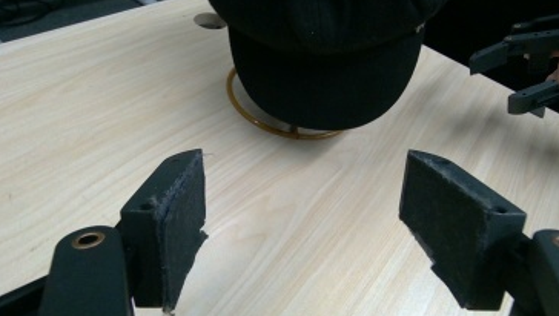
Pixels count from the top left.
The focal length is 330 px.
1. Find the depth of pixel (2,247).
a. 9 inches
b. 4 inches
a
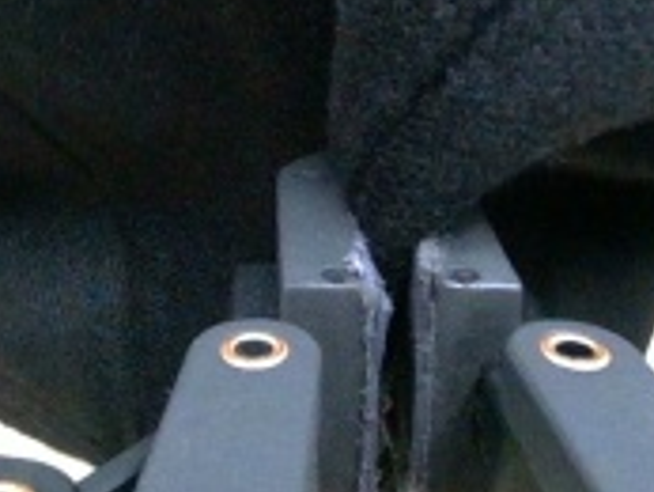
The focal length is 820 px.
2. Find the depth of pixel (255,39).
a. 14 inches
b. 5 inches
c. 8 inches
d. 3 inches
b
